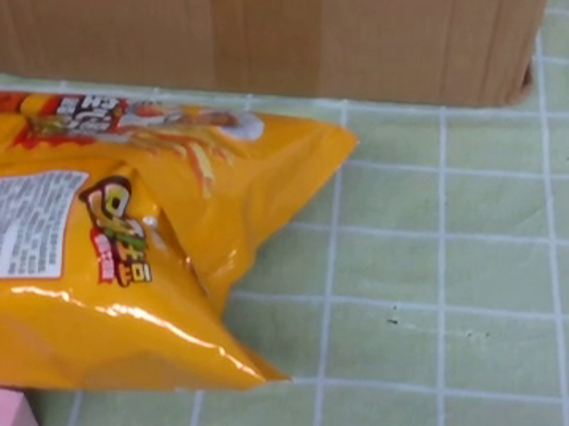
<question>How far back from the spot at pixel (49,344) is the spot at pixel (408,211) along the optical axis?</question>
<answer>approx. 12.2 cm</answer>
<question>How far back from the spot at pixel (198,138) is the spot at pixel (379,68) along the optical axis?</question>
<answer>approx. 10.5 cm</answer>
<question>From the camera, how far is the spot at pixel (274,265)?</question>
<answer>approx. 41.2 cm</answer>
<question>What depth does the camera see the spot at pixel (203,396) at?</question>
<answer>approx. 37.2 cm</answer>
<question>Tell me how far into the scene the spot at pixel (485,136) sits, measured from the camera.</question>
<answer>approx. 45.9 cm</answer>
